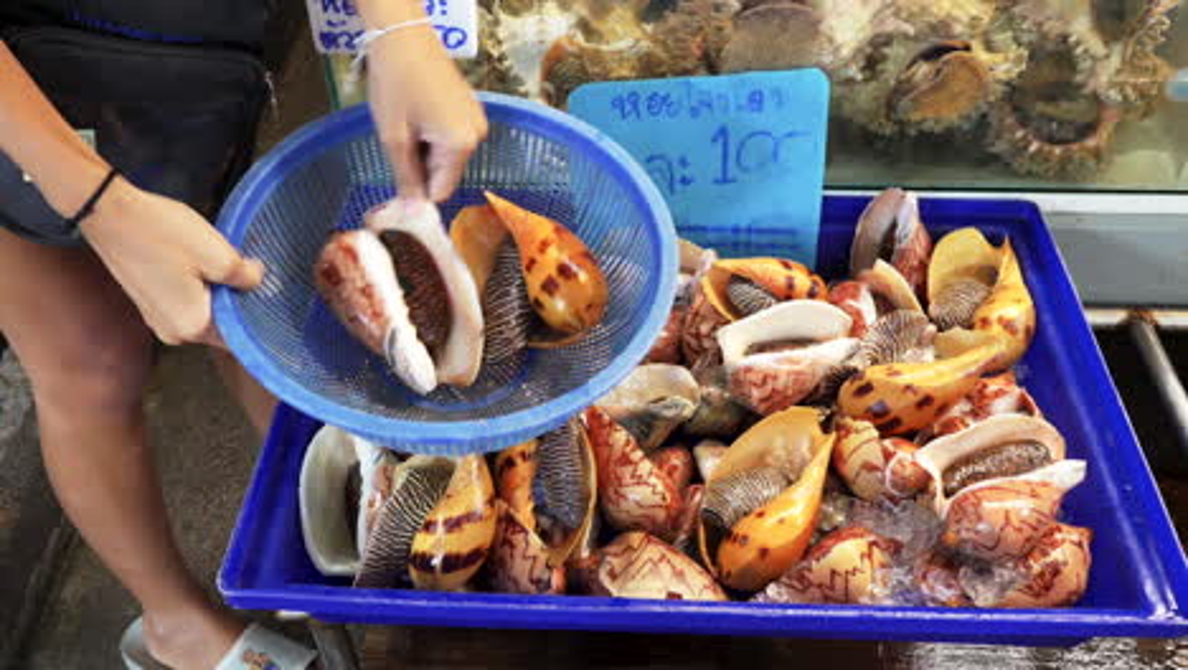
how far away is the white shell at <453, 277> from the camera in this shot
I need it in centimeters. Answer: 103
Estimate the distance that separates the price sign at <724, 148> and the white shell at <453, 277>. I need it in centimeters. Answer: 29
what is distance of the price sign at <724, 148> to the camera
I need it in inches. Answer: 48
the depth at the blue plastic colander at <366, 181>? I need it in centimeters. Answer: 110
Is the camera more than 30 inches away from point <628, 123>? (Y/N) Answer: Y
